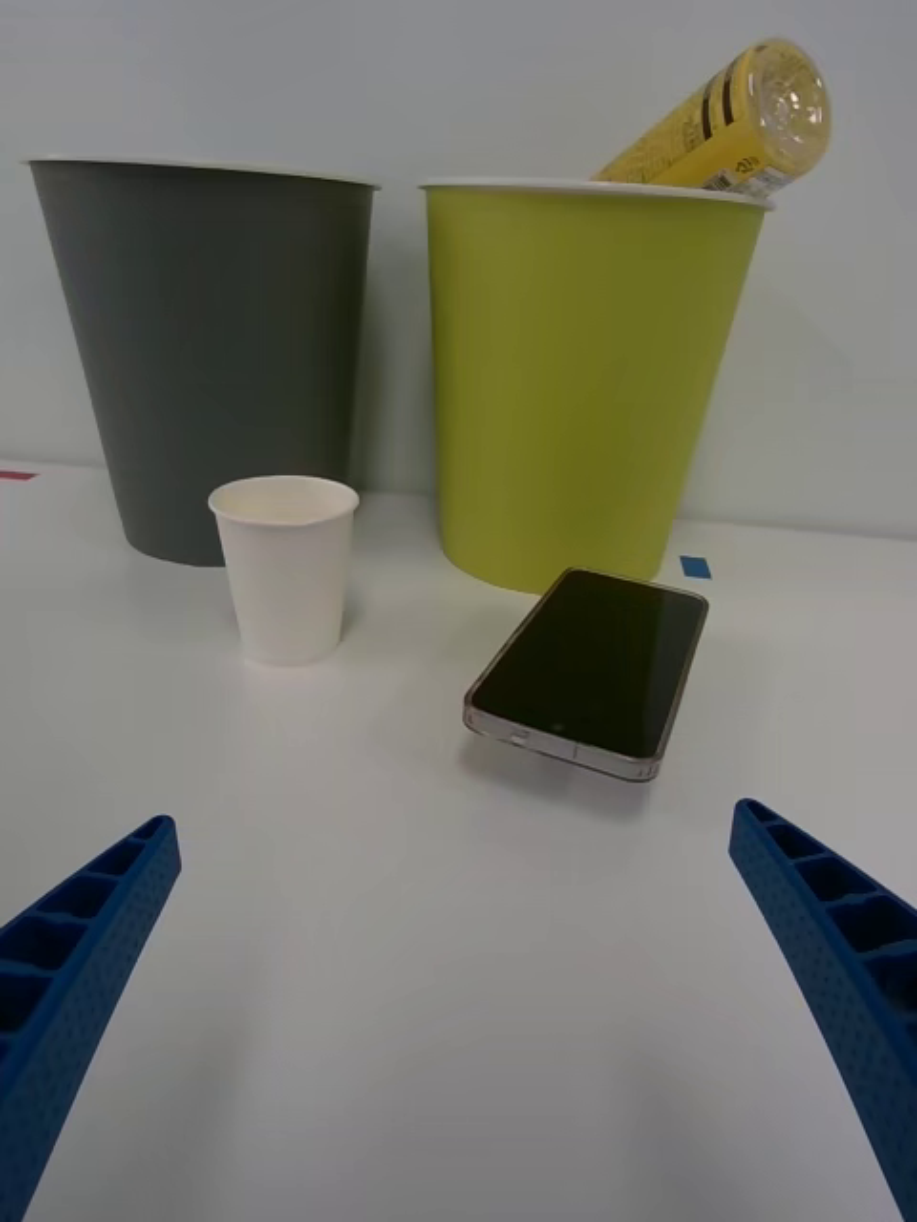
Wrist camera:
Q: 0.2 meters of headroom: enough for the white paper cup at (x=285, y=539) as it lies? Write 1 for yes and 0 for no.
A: 1
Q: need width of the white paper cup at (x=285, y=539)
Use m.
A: Looks like 0.057 meters.
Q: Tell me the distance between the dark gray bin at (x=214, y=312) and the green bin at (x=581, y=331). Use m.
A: Somewhere around 0.197 meters.
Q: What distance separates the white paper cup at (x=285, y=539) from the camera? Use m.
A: Maybe 0.344 meters.
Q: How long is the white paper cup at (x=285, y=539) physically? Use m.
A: It measures roughly 0.100 meters.
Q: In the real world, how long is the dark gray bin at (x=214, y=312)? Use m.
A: Approximately 0.234 meters.
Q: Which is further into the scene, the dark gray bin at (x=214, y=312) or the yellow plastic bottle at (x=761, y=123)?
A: The farther one is the dark gray bin.
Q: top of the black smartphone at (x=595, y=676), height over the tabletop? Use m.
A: Its top is 0.040 meters up.
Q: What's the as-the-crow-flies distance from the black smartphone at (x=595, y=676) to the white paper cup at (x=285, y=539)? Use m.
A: Close to 0.152 meters.
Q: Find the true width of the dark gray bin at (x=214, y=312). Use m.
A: roughly 0.165 meters
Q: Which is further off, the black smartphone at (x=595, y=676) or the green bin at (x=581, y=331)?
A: the green bin
